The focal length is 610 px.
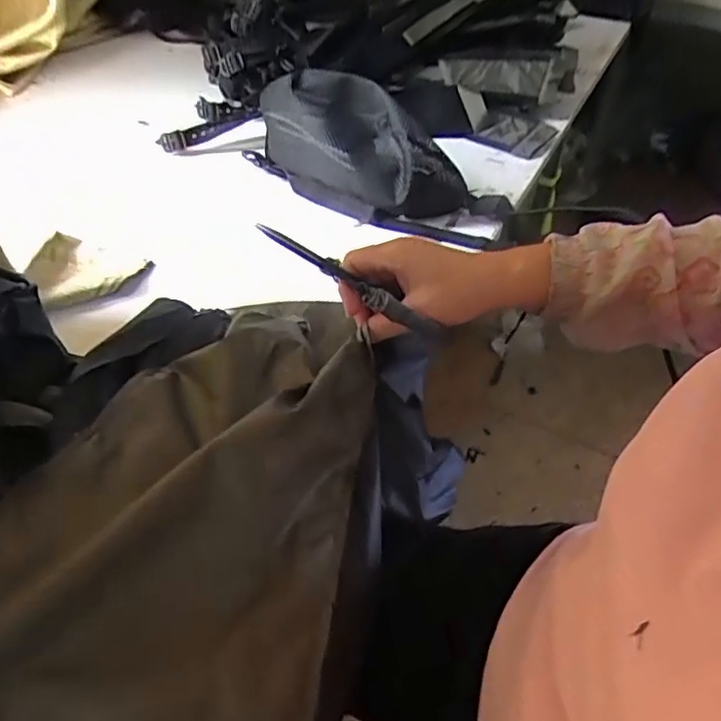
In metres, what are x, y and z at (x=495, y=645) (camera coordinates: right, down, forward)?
(0.094, 0.198, 0.426)

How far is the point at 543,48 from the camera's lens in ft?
2.950

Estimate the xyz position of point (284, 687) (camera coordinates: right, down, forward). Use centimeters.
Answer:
(-4.2, 18.0, 33.8)

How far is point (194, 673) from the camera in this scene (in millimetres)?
325

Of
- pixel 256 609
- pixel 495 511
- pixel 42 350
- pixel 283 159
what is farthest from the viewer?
pixel 495 511

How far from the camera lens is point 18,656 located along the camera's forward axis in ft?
0.968

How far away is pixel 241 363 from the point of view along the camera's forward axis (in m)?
0.469

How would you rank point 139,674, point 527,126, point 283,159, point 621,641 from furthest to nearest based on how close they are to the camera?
1. point 527,126
2. point 283,159
3. point 139,674
4. point 621,641

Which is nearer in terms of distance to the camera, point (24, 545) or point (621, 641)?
point (621, 641)

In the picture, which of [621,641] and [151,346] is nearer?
[621,641]

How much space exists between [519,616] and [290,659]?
0.520ft

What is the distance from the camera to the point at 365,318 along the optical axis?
483 mm

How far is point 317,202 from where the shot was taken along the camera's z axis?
0.741 metres

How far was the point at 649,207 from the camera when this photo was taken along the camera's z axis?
1.846m

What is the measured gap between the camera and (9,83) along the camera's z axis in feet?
3.046

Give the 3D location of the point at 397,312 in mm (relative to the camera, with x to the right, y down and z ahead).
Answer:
(27, -34, 438)

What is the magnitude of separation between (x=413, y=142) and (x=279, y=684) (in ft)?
1.816

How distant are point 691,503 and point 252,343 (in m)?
0.322

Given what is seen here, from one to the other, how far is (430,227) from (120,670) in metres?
0.552

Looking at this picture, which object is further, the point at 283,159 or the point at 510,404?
the point at 510,404

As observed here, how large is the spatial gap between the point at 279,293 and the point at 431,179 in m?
0.450

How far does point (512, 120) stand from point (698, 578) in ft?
2.545

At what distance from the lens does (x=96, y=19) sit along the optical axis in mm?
1105
